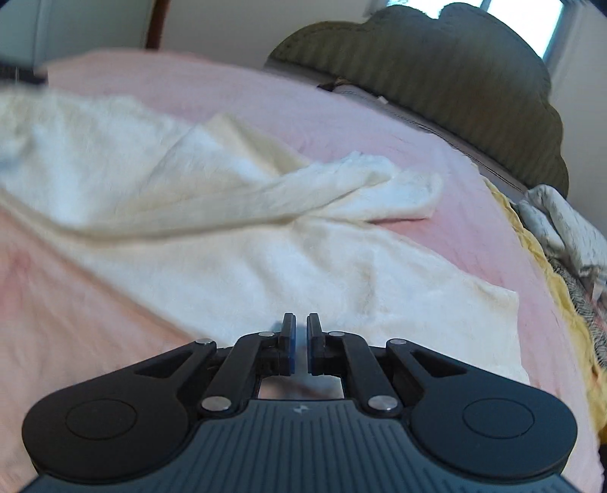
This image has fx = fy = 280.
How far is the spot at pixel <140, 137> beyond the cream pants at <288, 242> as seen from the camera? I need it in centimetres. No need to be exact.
5 cm
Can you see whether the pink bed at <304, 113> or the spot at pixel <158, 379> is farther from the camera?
the pink bed at <304, 113>
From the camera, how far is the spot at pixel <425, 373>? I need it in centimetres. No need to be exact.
7 cm
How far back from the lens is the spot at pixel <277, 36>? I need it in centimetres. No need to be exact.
111 cm
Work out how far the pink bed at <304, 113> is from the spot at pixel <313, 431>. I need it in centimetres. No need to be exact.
48 cm
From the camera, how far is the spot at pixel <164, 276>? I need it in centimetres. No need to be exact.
14 cm
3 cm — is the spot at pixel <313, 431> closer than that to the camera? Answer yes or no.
no
